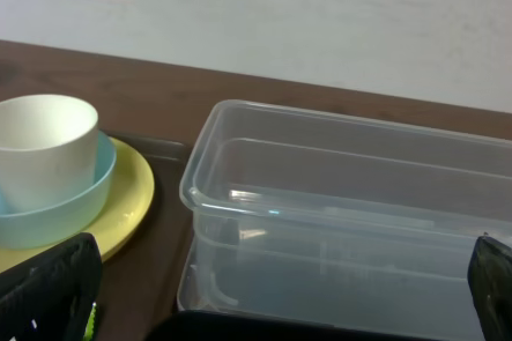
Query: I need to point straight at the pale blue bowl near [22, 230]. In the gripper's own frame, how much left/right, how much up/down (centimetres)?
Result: 17 centimeters to the left; 9 centimeters down
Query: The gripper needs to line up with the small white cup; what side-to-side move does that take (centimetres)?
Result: 18 centimeters to the left
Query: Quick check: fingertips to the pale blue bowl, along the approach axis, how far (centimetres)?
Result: about 12 centimeters
